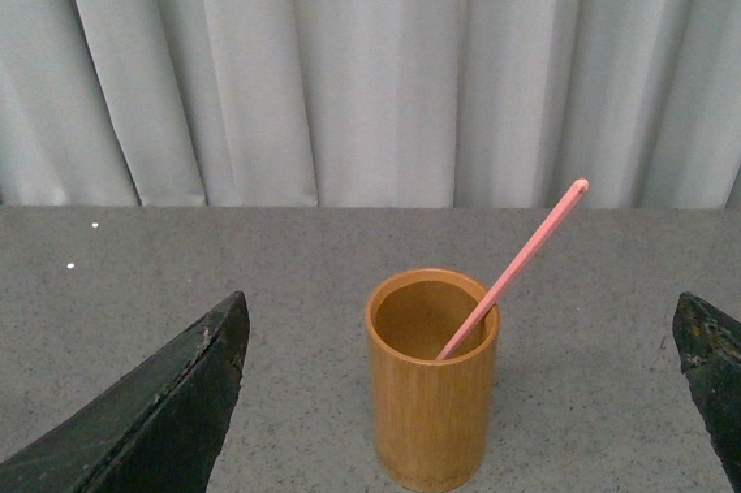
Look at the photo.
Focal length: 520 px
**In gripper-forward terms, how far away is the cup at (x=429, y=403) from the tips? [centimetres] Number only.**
11.7

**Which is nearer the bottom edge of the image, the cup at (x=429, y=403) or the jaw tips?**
the cup at (x=429, y=403)

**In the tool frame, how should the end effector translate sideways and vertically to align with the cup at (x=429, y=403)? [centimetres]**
0.3 right / 18.1 down

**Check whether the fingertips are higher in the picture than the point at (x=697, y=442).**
yes

